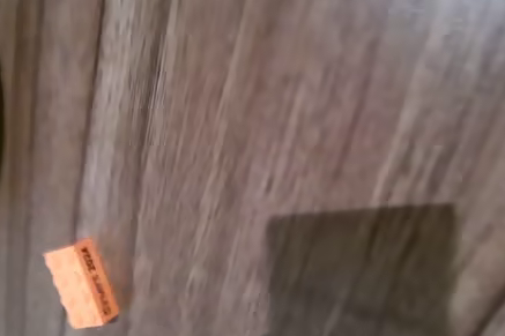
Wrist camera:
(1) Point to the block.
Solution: (81, 283)
